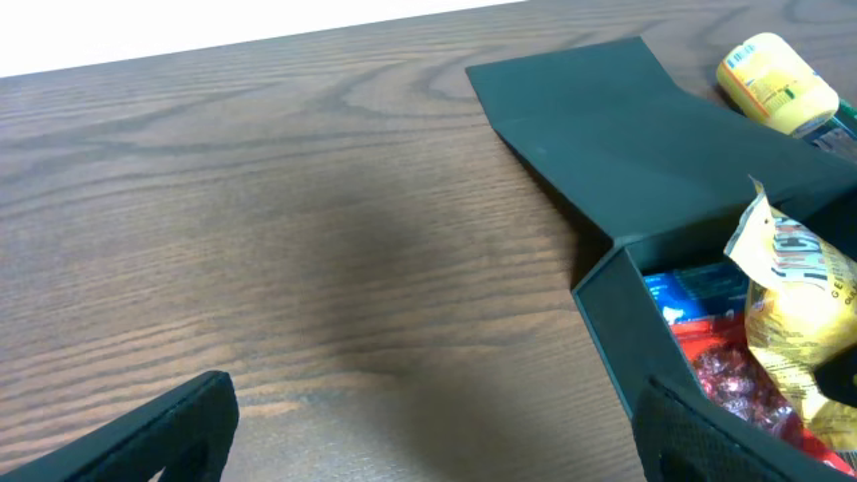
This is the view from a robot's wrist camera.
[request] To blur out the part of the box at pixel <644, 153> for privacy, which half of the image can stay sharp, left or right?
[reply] Left.
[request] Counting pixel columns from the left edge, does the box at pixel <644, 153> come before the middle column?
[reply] No.
